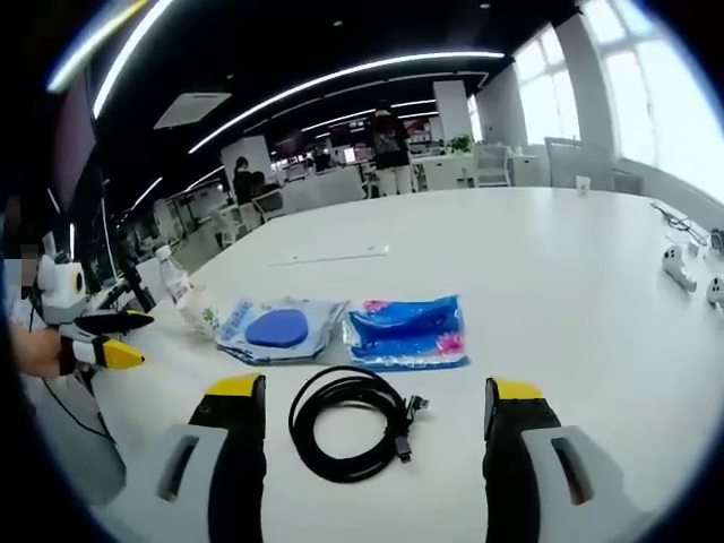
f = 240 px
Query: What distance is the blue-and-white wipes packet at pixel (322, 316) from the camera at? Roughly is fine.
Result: I'd estimate 33 cm.
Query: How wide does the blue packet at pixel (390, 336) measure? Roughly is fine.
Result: Around 14 cm across.
